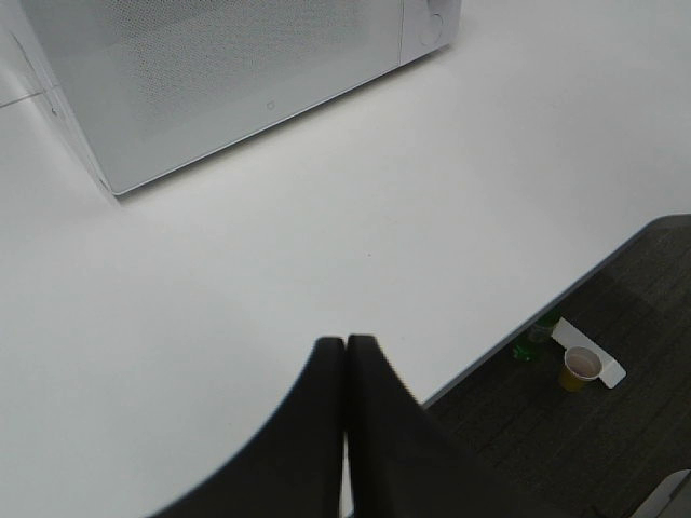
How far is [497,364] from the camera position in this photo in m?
1.209

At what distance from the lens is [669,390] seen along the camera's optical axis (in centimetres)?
116.3

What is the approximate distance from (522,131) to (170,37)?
36.2 cm

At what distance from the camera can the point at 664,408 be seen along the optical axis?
1135 millimetres

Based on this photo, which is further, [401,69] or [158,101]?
[401,69]

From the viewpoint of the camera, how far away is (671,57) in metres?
0.660

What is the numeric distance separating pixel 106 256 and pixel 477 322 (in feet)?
1.055

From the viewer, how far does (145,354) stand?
40.5cm

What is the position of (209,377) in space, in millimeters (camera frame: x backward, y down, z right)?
(-391, 103, -97)

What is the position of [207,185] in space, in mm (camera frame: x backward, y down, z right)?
(-530, -50, -135)

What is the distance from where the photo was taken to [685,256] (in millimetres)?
1407

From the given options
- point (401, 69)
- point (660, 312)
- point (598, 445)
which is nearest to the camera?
point (401, 69)

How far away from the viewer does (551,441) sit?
3.585 ft

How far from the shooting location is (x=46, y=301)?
440 millimetres

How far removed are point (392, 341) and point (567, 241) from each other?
0.611 ft

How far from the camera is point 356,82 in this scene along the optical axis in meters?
0.612

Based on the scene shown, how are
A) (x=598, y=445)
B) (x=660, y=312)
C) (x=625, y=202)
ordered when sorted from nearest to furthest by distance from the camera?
(x=625, y=202), (x=598, y=445), (x=660, y=312)

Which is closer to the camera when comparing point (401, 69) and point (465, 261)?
point (465, 261)

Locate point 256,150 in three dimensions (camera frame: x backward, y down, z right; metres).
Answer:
(-0.564, -0.090, -0.092)

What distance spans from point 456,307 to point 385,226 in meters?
0.103

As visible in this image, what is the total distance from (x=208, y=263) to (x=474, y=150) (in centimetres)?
29.2

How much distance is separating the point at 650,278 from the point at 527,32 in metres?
0.922

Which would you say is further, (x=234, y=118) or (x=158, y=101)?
(x=234, y=118)
